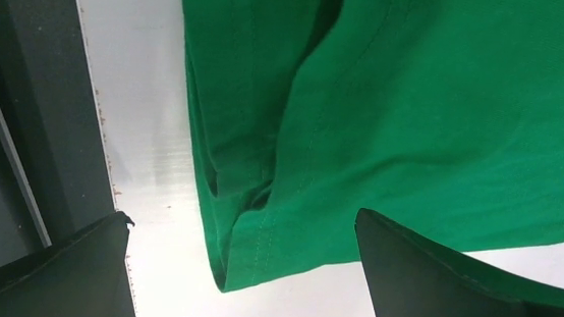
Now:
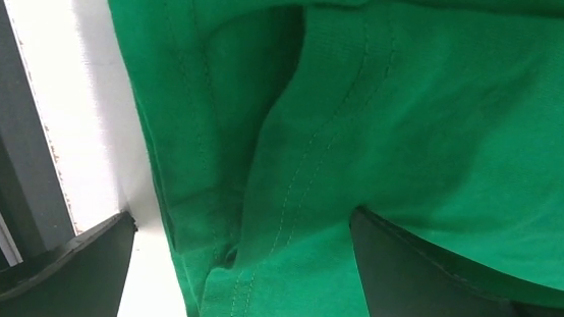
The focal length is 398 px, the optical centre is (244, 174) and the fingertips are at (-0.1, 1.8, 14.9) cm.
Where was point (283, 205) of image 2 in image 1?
[309, 147]
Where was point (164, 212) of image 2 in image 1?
[203, 163]
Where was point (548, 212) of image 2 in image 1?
[518, 137]
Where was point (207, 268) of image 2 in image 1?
[234, 216]
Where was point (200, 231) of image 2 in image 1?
[238, 175]
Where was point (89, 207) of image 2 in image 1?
[127, 168]
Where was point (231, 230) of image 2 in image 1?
[263, 174]
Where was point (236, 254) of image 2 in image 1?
[269, 194]
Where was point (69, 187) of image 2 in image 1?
[112, 148]
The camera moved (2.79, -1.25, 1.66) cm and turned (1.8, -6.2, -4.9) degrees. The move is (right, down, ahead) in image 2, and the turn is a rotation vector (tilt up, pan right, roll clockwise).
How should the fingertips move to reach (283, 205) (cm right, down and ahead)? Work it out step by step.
Same point in image 1: (309, 147)
Lens distortion: small
Without the rotation = (309, 147) rotated by (-1.8, 6.2, 4.9) degrees = (356, 167)
Shift in x = 356 − 283 = 73 px
Pixels from centre = 356 − 244 = 112 px
Depth = (focal length × move right − pixels from centre × move ahead) ÷ shift = (398 × 2.79 − 112 × 1.66) ÷ 73 = (1110.42 − 185.92) ÷ 73 = 924.5 ÷ 73 = 12.7 cm
Right of the camera = (x − centre x) × depth ÷ focal length = (283 − 244) × 12.7 ÷ 398 = 1.2 cm
Down from the camera = (y − centre y) × depth ÷ focal length = (205 − 174) × 12.7 ÷ 398 = 1.0 cm
Offset = (right, down, depth) − fingertips = (1.2, 1.0, 12.7) − (-0.1, 1.8, 14.9) = (1.3, -0.8, -2.2) cm
Is that point where the fingertips would close? no
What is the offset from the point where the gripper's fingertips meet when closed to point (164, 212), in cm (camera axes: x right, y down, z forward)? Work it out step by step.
Same point in image 1: (203, 163)
Lens distortion: small
Without the rotation = (203, 163) rotated by (-1.8, 6.2, 4.9) degrees = (247, 174)
Shift in x = 247 − 164 = 83 px
Pixels from centre = 247 − 244 = 3 px
Depth = (focal length × move right − pixels from centre × move ahead) ÷ shift = (398 × 2.79 − 3 × 1.66) ÷ 83 = (1110.42 − 4.98) ÷ 83 = 1105.44 ÷ 83 = 13.3 cm
Right of the camera = (x − centre x) × depth ÷ focal length = (164 − 244) × 13.3 ÷ 398 = -2.7 cm
Down from the camera = (y − centre y) × depth ÷ focal length = (212 − 174) × 13.3 ÷ 398 = 1.3 cm
Offset = (right, down, depth) − fingertips = (-2.7, 1.3, 13.3) − (-0.1, 1.8, 14.9) = (-2.6, -0.5, -1.6) cm
Is that point where the fingertips would close? maybe
